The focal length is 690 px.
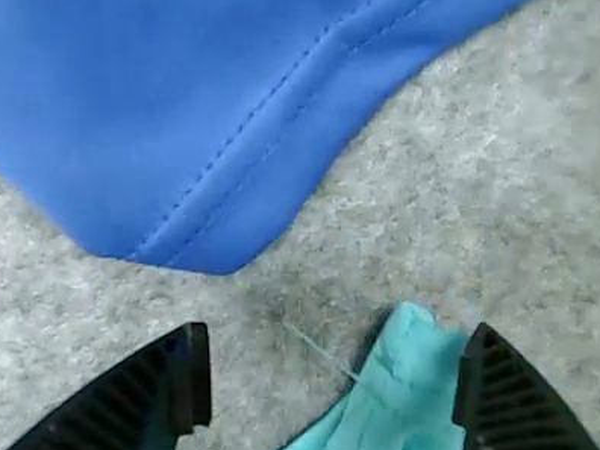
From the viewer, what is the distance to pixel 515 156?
0.133 meters

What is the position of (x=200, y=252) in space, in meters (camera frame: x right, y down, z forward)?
(-0.017, 0.005, 0.116)

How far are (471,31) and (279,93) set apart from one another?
34 mm

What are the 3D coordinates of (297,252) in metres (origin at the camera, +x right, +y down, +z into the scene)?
(0.000, 0.005, 0.135)

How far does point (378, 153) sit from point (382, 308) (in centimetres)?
3.2

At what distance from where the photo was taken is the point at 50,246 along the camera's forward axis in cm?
12.9

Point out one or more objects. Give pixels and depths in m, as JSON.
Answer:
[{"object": "blue shirt", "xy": [149, 28], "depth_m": 0.099}]

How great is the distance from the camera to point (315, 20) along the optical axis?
0.109 metres

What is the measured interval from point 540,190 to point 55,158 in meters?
0.089

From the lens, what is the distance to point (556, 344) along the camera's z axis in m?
0.148

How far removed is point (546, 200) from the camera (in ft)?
0.450

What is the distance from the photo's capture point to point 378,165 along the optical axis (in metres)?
0.130

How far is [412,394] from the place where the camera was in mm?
141

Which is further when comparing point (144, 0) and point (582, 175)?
point (582, 175)

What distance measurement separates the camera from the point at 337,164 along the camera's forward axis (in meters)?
0.129

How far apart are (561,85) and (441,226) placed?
0.033 meters
